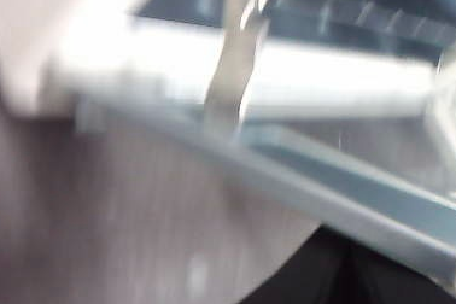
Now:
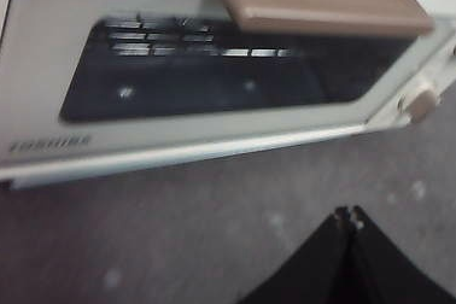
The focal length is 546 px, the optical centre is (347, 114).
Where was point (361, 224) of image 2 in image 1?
on the gripper
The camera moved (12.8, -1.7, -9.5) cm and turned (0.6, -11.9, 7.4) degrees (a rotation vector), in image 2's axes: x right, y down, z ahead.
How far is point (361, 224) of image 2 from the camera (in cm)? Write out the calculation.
Match in image 1: it moves with the camera, so can't triangulate
Depth ~ 11.7 cm
